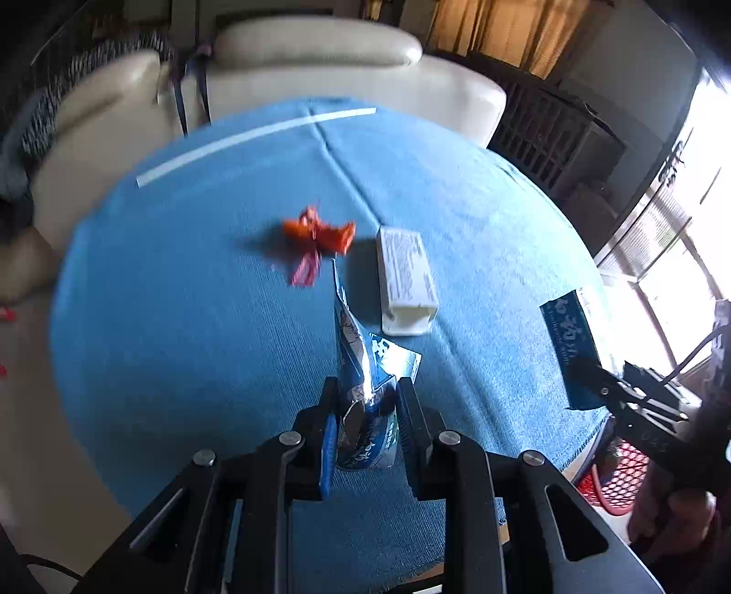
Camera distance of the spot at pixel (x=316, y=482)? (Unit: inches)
2.5 inches or so.
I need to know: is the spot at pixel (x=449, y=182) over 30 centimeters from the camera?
yes
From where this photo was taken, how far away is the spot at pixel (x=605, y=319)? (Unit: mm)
Around 306 millimeters.
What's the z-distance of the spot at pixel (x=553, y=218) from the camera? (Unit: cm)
The camera is 42.9 centimeters from the spot at pixel (x=553, y=218).
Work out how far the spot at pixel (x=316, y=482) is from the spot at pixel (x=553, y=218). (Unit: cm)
~57.1 centimeters
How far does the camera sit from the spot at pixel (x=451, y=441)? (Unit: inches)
The spot at pixel (x=451, y=441) sits about 2.9 inches away.
